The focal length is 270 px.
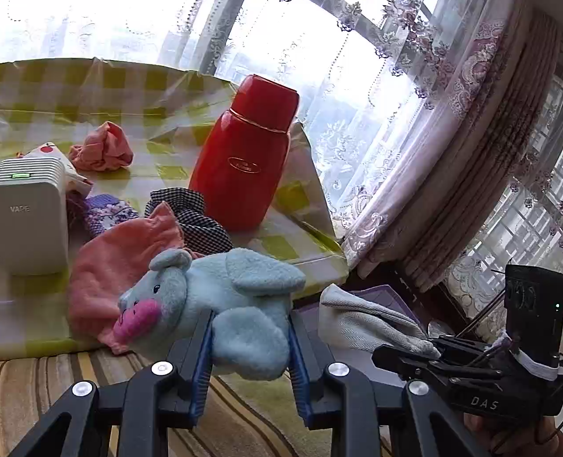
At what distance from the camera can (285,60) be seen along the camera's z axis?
76.6 centimetres

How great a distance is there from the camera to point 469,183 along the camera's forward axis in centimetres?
144.3

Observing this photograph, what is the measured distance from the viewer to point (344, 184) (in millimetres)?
1311

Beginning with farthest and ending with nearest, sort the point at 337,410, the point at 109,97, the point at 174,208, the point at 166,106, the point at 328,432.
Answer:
1. the point at 166,106
2. the point at 109,97
3. the point at 174,208
4. the point at 328,432
5. the point at 337,410

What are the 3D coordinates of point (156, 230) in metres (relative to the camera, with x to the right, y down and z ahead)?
(-0.123, 0.001, 0.251)

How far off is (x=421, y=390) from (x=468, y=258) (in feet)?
7.118

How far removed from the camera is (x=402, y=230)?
4.323ft

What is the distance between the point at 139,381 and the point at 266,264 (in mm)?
73

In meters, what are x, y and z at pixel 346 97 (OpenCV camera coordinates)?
(0.257, -0.498, 0.943)

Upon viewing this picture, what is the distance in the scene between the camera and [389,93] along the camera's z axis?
976 millimetres

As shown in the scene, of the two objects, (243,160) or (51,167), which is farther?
(243,160)

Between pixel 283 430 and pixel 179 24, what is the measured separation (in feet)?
2.689

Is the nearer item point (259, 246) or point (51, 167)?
point (51, 167)

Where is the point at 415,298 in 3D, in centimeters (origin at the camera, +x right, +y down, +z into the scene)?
(102.3, 50.8, 183.6)

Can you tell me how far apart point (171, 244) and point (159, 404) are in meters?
0.207

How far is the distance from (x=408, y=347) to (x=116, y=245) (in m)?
0.288

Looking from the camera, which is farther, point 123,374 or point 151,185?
point 151,185

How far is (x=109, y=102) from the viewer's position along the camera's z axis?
1.642 feet

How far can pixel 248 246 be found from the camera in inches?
16.00

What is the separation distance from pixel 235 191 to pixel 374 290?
0.376 meters

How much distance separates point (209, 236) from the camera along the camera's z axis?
0.953ft

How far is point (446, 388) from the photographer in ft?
0.411

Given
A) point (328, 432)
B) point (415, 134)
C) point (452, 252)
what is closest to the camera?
point (328, 432)
